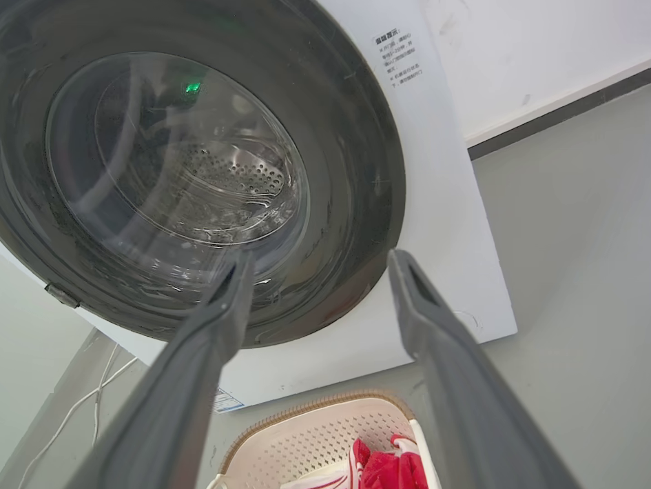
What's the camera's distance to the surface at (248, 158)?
0.421 m

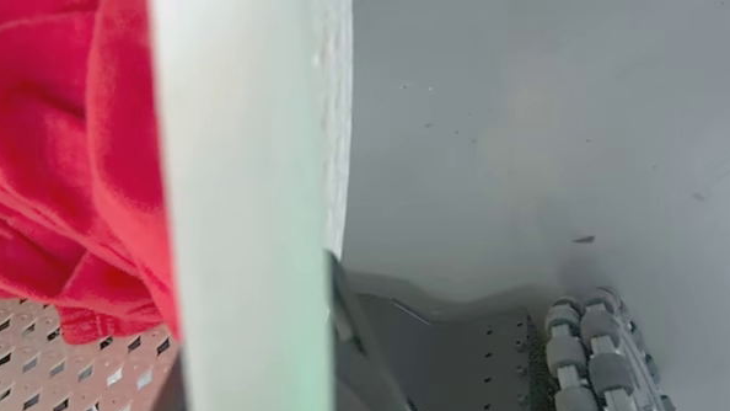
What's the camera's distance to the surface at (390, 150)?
0.491 m

